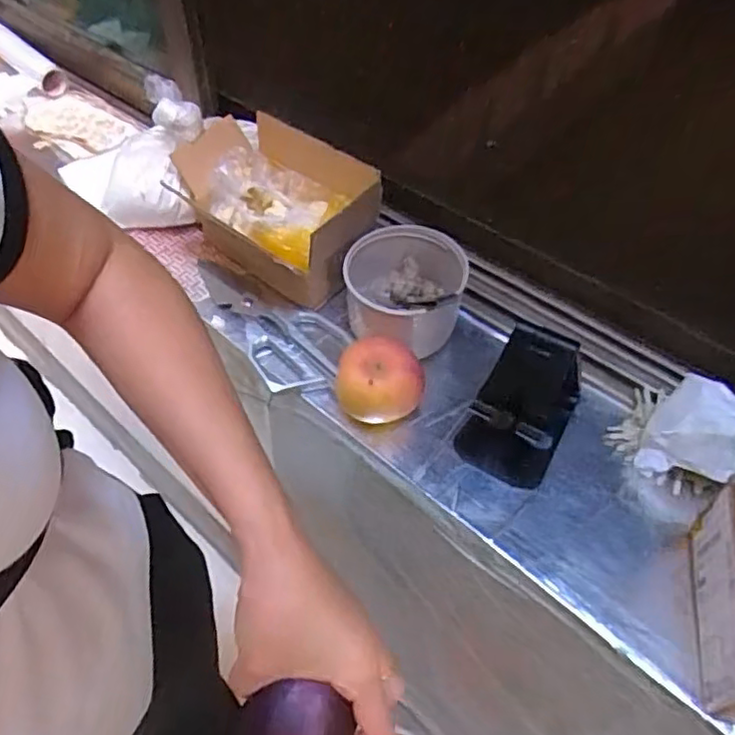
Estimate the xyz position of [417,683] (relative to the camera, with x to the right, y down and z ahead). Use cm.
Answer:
(6.4, 48.0, 101.5)

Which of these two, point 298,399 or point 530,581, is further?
point 298,399

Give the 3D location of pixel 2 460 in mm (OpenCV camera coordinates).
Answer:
(-135, 34, 221)

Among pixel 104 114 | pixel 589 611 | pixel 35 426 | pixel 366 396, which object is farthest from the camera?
pixel 104 114

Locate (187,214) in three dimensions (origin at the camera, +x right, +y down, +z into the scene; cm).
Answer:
(-20.8, -17.3, 70.4)

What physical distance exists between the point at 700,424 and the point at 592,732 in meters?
0.606

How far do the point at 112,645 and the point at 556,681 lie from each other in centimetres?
75.6

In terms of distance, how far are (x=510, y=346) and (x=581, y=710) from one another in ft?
2.199

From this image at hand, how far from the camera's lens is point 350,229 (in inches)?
24.46

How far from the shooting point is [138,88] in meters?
0.804

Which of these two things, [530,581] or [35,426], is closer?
[35,426]

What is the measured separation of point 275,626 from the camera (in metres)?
0.327

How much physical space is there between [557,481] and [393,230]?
26.1cm

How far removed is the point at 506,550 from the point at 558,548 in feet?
0.124

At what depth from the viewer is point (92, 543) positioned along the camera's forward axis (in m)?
0.376

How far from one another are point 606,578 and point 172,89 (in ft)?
1.963

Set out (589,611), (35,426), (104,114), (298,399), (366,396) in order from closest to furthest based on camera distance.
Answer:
(35,426), (589,611), (366,396), (298,399), (104,114)

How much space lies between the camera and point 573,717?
935 mm

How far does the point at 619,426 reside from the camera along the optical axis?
580 millimetres

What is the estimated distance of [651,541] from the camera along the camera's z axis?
0.529 meters

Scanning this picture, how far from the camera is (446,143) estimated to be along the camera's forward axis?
25.44 inches

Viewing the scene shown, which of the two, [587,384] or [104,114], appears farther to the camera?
[104,114]

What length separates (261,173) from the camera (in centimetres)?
68.4
